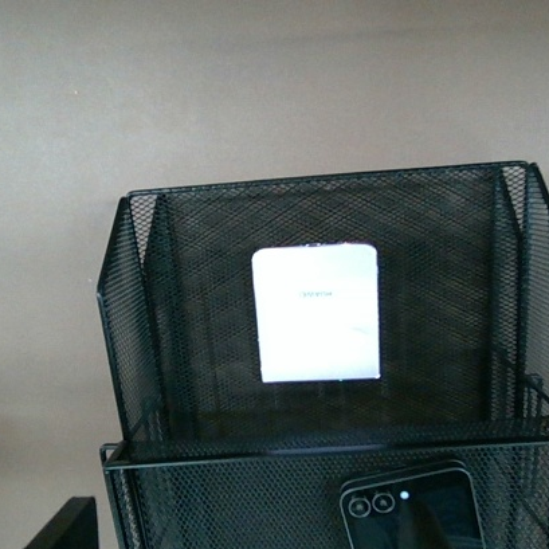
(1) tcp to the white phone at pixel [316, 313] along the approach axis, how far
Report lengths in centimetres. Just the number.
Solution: 15.4
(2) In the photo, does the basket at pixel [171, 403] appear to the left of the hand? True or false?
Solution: true
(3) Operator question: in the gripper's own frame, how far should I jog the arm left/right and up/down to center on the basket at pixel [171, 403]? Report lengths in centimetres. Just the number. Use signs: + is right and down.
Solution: (-7.1, 2.1)
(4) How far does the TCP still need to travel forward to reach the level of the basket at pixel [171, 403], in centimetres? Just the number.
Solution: 20.7
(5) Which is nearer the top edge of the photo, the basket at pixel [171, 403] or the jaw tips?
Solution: the basket at pixel [171, 403]
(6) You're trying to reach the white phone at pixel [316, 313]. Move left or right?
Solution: right
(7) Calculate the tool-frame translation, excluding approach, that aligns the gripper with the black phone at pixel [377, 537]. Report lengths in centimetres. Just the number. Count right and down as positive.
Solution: (6.2, 7.2)
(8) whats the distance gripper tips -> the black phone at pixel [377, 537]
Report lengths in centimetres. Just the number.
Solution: 14.8
